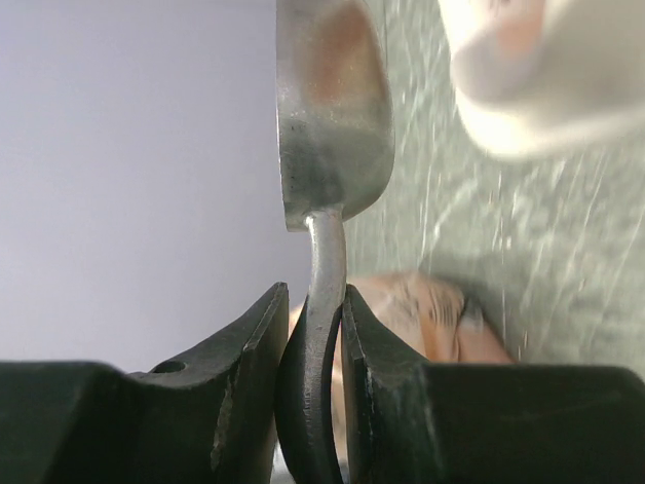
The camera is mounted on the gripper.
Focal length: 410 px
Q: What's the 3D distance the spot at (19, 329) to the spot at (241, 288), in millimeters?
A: About 409 millimeters apart.
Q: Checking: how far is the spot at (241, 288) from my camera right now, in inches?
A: 33.4 inches, roughly.
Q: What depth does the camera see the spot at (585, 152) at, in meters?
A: 0.270 meters, roughly.
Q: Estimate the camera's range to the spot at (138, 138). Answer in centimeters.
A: Looks like 78.5 centimeters.
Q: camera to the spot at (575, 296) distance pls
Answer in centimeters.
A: Somewhere near 28.8 centimeters.
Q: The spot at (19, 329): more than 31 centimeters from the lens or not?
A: Yes
